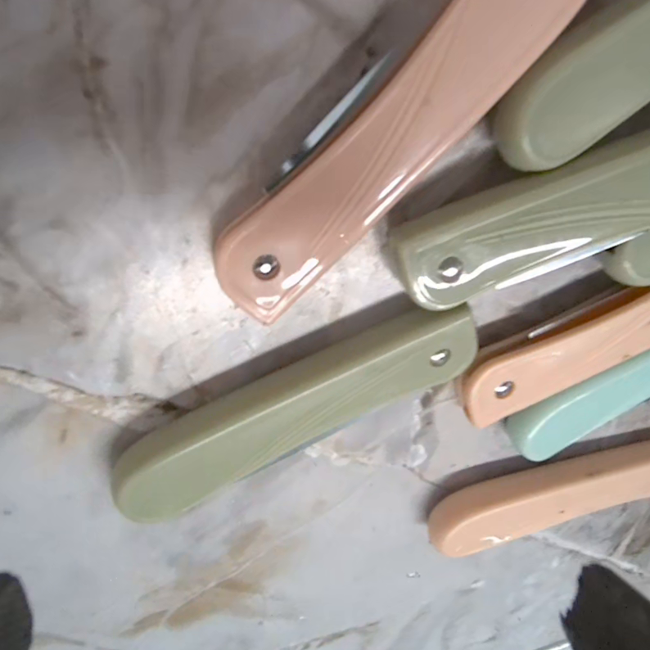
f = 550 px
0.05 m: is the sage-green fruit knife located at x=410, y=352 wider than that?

no

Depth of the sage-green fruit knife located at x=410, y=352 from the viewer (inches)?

It's about 5.3 in away.

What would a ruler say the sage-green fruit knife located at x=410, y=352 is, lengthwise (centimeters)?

around 9.6 cm

